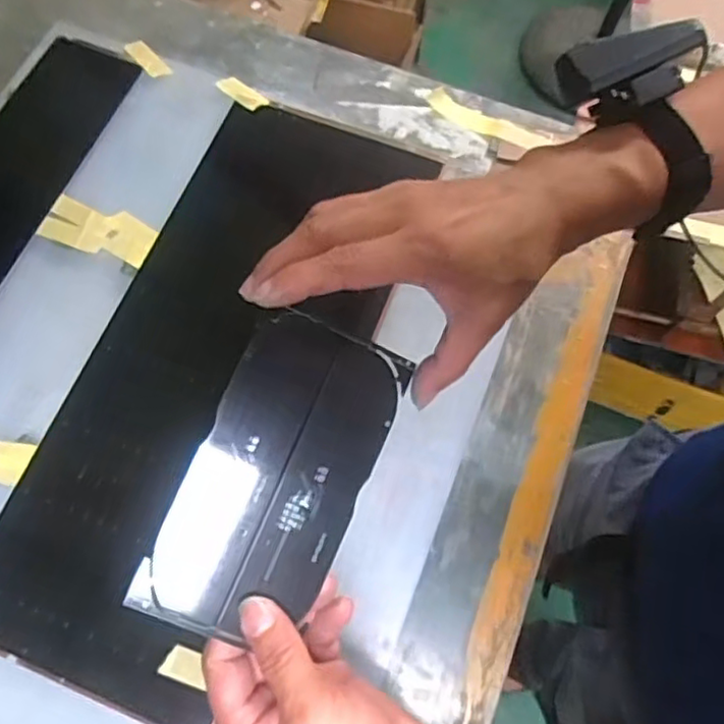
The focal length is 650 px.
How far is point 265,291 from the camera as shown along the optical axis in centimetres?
30.5

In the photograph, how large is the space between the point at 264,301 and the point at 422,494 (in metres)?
0.27

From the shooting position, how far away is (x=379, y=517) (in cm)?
51.5

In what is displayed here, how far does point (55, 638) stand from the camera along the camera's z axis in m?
0.47

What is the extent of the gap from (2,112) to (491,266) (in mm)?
581

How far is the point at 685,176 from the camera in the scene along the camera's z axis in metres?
0.34

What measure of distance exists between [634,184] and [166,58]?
512 mm

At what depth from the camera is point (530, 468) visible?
0.52m

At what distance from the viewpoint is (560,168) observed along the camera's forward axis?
33.8cm

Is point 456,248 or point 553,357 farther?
point 553,357

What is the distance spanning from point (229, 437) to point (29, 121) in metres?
0.53

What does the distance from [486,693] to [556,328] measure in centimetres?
28.5

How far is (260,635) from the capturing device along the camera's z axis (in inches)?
12.32

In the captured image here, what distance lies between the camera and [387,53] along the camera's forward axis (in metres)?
1.36

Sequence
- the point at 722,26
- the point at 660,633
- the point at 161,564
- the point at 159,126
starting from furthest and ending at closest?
1. the point at 722,26
2. the point at 159,126
3. the point at 660,633
4. the point at 161,564

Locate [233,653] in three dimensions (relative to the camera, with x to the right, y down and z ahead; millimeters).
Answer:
(-62, 141, 322)

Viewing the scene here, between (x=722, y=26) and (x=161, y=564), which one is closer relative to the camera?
(x=161, y=564)

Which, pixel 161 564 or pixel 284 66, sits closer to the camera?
pixel 161 564

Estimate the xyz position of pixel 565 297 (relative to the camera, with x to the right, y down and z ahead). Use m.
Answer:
(0.176, -0.056, 0.566)

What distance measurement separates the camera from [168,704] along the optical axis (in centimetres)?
45.9

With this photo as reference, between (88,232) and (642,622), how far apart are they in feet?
1.76

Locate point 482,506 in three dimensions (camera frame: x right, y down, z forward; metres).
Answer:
(0.092, 0.111, 0.511)

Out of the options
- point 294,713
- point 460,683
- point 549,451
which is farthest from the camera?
point 549,451
